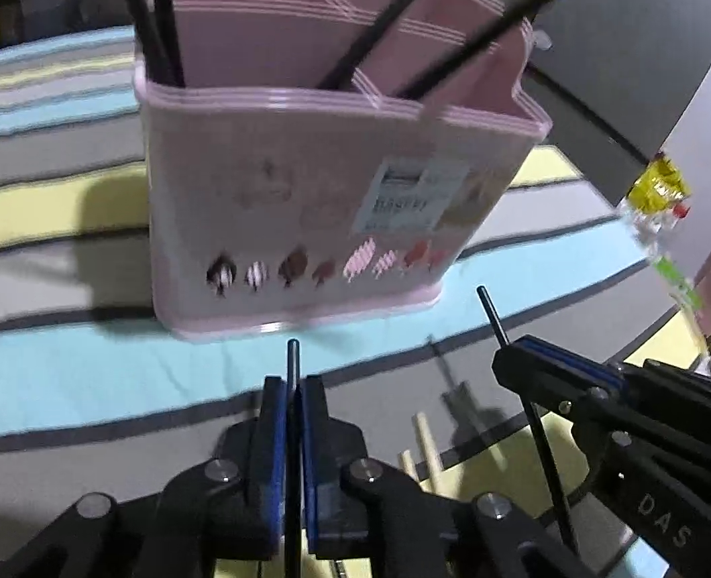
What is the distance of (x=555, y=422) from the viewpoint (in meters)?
0.195

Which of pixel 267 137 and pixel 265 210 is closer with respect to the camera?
pixel 267 137

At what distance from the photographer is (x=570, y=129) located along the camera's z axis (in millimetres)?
988

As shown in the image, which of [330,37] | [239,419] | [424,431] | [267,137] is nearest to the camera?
[267,137]

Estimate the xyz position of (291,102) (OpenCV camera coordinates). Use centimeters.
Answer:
(-1.5, -4.6, 9.4)

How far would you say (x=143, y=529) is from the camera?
57mm

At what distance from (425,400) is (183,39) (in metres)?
0.172

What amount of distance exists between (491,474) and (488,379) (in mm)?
48

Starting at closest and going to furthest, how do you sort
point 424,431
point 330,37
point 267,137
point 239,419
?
1. point 267,137
2. point 330,37
3. point 239,419
4. point 424,431

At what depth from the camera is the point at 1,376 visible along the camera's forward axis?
120mm

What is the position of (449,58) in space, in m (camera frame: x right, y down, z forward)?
(0.028, -0.063, 0.100)

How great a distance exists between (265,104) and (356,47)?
5.9cm

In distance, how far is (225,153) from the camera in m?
0.101

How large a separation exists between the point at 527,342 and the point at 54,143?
287 millimetres

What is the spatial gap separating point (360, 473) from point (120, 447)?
10.3 cm

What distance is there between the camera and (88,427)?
0.414 feet

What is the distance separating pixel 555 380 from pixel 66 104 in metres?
0.342

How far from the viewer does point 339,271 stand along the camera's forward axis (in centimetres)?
16.8

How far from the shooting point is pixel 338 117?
102 millimetres

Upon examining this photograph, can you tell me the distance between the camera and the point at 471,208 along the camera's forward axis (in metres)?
0.162

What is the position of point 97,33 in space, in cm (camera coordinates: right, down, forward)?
(-28.4, -29.9, 33.8)
